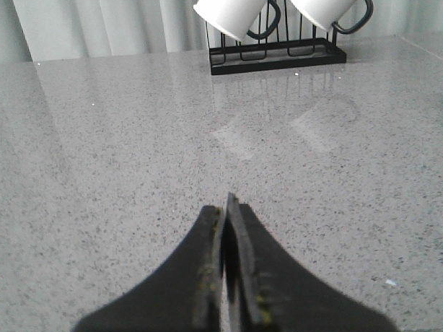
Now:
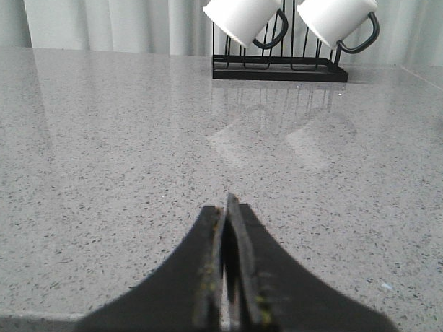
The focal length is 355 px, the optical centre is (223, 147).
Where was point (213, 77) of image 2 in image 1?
[212, 74]
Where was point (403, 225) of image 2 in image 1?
[406, 217]
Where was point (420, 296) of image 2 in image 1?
[423, 289]
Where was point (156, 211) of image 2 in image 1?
[168, 226]
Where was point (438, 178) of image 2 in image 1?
[439, 162]
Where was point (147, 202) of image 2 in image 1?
[158, 218]
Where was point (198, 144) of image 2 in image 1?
[202, 151]
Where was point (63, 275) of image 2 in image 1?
[87, 300]
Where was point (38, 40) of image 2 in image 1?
[37, 53]
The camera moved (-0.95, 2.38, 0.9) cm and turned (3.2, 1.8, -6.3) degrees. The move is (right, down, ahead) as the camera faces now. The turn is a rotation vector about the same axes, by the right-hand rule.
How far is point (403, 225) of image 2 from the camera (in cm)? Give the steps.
In image 1: (406, 217)
Lens distortion: small
Corrected for the turn = (406, 217) rotated by (-3.2, -1.8, 6.3) degrees = (385, 256)
Disparity in y = 256 - 225 = 31 px
Pixels from centre = 256 - 147 = 109 px
Depth = (focal length * move down - pixels from centre * move ahead) / disparity = (355 * 2.38 - 109 * 0.9) / 31 = (844.9 - 98.1) / 31 = 746.8 / 31 = 24.1 cm
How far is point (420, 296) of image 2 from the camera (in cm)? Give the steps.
In image 1: (423, 289)
Lens distortion: small
Corrected for the turn = (423, 289) rotated by (-3.2, -1.8, 6.3) degrees = (396, 331)
Disparity in y = 331 - 296 = 35 px
Pixels from centre = 331 - 147 = 184 px
Depth = (focal length * move down - pixels from centre * move ahead) / disparity = (355 * 2.38 - 184 * 0.9) / 35 = (844.9 - 165.6) / 35 = 679.3 / 35 = 19.4 cm
